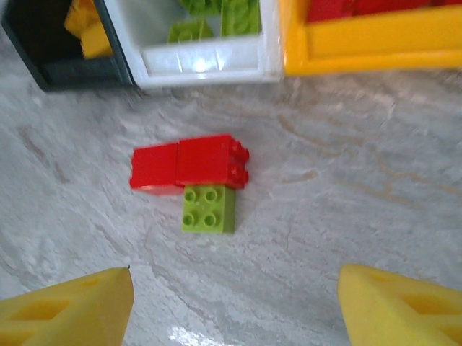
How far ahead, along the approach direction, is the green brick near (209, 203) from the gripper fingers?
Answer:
9.4 centimeters
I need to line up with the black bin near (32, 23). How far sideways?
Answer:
18.3 centimeters left
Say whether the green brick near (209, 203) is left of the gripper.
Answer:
yep
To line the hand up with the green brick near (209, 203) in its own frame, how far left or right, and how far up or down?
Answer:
1.6 centimeters left / 2.8 centimeters down
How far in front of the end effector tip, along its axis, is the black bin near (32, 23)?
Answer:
22.1 centimeters
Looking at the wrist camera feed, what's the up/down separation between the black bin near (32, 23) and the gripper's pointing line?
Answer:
8.7 centimeters up
